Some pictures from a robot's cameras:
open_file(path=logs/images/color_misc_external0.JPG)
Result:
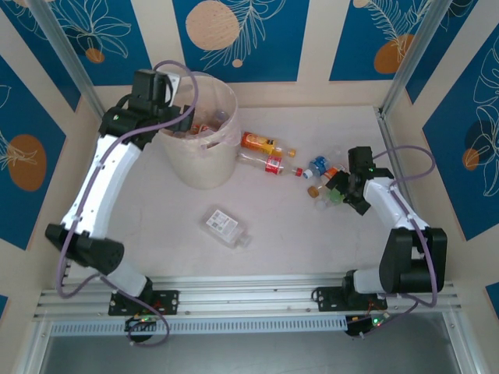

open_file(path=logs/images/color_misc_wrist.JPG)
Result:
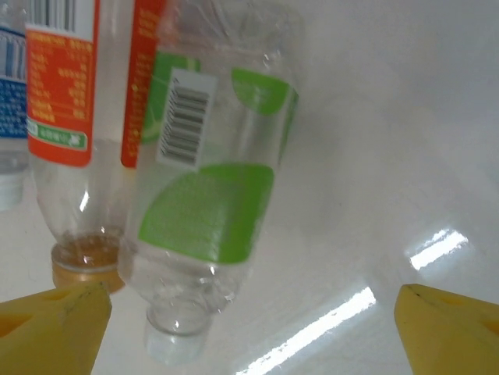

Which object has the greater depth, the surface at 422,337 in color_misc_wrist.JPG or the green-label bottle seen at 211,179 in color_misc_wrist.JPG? Of the surface at 422,337 in color_misc_wrist.JPG and the green-label bottle seen at 211,179 in color_misc_wrist.JPG, the one with the larger depth is the green-label bottle seen at 211,179 in color_misc_wrist.JPG.
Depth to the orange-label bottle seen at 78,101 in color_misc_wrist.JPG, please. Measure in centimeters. The depth of the orange-label bottle seen at 78,101 in color_misc_wrist.JPG is 11.6 centimeters.
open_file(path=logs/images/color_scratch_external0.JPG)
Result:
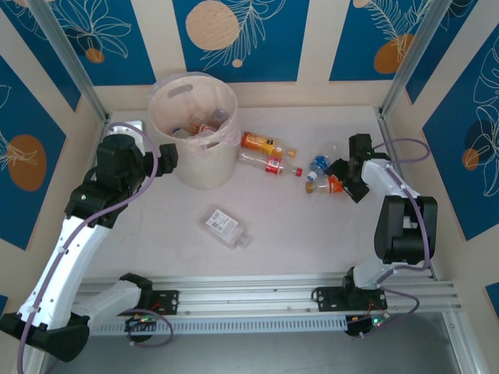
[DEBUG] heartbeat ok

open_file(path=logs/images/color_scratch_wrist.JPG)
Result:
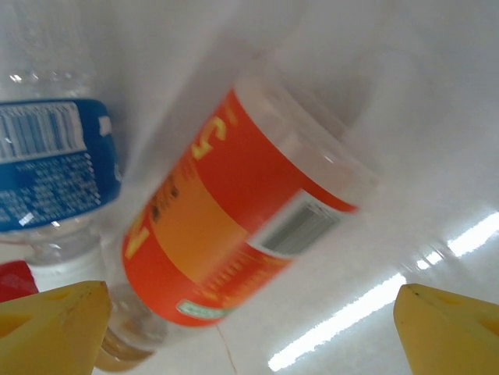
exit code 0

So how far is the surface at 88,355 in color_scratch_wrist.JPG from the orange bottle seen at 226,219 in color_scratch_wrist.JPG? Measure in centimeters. The distance of the surface at 88,355 in color_scratch_wrist.JPG from the orange bottle seen at 226,219 in color_scratch_wrist.JPG is about 5.3 centimeters.
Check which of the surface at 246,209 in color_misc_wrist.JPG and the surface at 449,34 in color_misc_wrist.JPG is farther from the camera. For the surface at 246,209 in color_misc_wrist.JPG versus the surface at 449,34 in color_misc_wrist.JPG, the deeper object is the surface at 449,34 in color_misc_wrist.JPG.
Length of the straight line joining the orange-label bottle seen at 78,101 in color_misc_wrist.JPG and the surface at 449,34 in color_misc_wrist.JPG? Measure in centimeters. The Euclidean distance from the orange-label bottle seen at 78,101 in color_misc_wrist.JPG to the surface at 449,34 in color_misc_wrist.JPG measures 16.2 centimeters.
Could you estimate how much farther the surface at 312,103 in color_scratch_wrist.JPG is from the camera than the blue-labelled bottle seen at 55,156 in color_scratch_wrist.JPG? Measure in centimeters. The extra depth of the surface at 312,103 in color_scratch_wrist.JPG over the blue-labelled bottle seen at 55,156 in color_scratch_wrist.JPG is 2.1 centimeters.
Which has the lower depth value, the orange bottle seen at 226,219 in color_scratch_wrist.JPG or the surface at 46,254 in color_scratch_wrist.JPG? For the orange bottle seen at 226,219 in color_scratch_wrist.JPG versus the surface at 46,254 in color_scratch_wrist.JPG, closer to the camera is the orange bottle seen at 226,219 in color_scratch_wrist.JPG.
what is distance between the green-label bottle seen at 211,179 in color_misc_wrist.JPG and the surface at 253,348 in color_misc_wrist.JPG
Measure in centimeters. Measured point to point, the green-label bottle seen at 211,179 in color_misc_wrist.JPG and the surface at 253,348 in color_misc_wrist.JPG are 12.4 centimeters apart.
